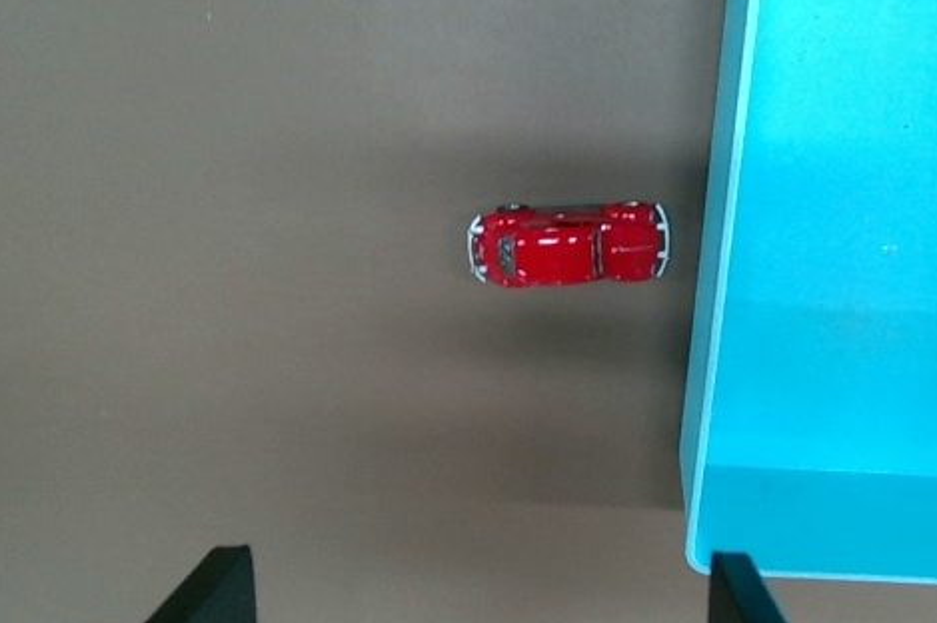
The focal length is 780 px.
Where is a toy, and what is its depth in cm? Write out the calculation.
Location: (566, 248)
Edges: (468, 249), (669, 242)
Apparent size = √((669 − 468)² + (249 − 242)²) = 201 px
Actual size ≈ 11.8 cm
Depth = focal length × actual size ÷ apparent size = 780 × 11.8 ÷ 201 = 45.8 cm
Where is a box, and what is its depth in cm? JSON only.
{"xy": [894, 310], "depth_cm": 47.3}
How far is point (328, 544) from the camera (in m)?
0.536
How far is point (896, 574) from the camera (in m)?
0.413
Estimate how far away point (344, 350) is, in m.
0.493
